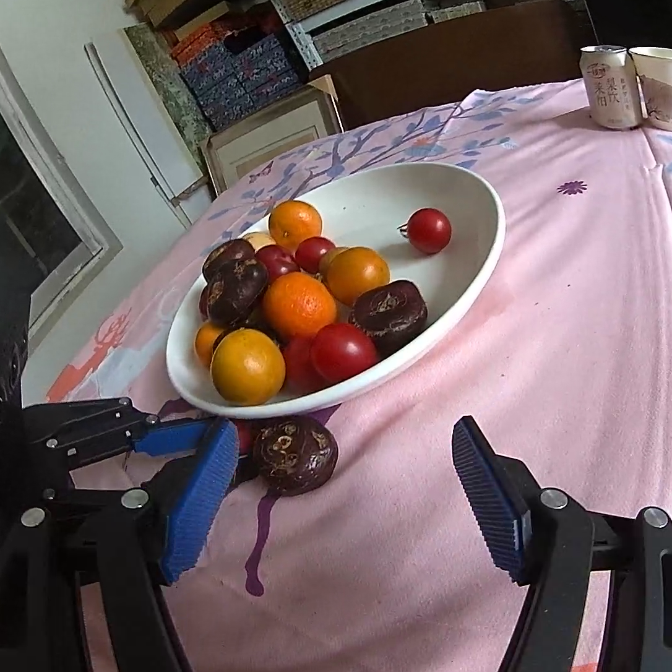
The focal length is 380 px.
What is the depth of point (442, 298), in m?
0.213
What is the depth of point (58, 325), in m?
1.006
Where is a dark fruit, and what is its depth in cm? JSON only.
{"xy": [294, 449], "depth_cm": 16.9}
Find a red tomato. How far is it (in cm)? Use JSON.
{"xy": [342, 351], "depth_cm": 17.0}
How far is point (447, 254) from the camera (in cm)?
24.4
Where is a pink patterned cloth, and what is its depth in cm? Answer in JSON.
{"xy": [648, 343], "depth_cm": 13.9}
